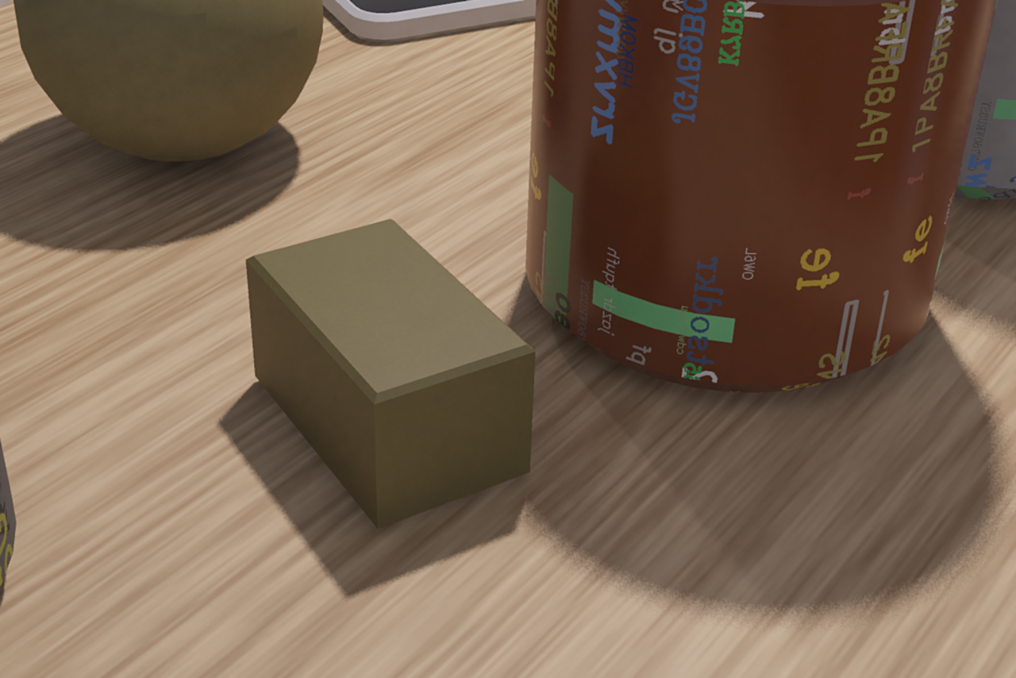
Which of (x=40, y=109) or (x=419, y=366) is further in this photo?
(x=40, y=109)

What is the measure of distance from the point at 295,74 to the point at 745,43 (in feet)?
0.410

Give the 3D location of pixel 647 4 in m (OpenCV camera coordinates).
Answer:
(0.022, -0.053, 0.239)

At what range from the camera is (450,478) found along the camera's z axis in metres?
0.246

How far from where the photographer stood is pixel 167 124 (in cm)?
31.8

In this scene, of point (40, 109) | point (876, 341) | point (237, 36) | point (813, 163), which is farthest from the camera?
point (40, 109)

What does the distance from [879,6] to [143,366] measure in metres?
0.145

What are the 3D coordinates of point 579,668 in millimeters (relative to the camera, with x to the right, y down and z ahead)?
(10, 48, 221)

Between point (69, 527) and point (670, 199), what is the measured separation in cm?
11.2

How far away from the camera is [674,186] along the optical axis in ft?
0.828

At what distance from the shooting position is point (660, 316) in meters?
0.267

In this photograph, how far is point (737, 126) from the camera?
0.797 ft

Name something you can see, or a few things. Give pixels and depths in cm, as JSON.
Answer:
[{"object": "block", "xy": [390, 369], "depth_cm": 23.5}]

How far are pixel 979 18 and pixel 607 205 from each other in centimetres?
6.8

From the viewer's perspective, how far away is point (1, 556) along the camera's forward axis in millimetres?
223

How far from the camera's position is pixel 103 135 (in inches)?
12.80

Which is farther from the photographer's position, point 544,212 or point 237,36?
point 237,36

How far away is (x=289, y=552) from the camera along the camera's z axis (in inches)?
9.44
